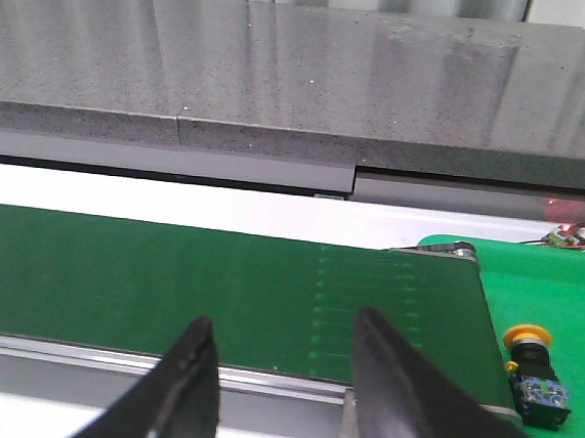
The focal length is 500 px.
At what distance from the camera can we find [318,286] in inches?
16.43

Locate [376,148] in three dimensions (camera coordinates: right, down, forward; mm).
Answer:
(98, -82, 592)

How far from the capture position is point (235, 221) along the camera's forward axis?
598 millimetres

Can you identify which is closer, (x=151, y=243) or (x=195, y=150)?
(x=151, y=243)

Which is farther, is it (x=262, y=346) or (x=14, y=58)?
(x=14, y=58)

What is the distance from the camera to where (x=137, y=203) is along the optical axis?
2.032 ft

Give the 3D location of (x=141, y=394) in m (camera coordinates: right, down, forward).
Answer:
(-0.024, 0.028, 0.080)

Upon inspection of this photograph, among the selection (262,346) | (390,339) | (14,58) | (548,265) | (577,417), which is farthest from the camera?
(14,58)

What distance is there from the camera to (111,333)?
14.36 inches

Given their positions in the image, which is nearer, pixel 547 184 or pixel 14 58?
pixel 547 184

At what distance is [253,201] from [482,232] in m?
0.278

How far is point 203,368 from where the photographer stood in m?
0.095

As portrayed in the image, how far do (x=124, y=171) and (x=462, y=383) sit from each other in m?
0.497

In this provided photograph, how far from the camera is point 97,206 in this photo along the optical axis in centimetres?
60.9

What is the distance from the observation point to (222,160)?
2.098ft

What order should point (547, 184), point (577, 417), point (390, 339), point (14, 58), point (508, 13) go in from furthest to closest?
point (508, 13)
point (14, 58)
point (547, 184)
point (577, 417)
point (390, 339)

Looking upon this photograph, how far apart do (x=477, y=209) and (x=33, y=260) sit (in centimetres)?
50.3

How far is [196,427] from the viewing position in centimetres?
9.0

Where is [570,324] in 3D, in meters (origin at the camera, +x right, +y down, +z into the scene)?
(0.264, 0.101, 0.493)

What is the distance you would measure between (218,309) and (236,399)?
0.257 feet

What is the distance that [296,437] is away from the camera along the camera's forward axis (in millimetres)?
387

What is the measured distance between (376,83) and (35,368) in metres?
0.556

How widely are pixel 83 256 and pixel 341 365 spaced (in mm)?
236
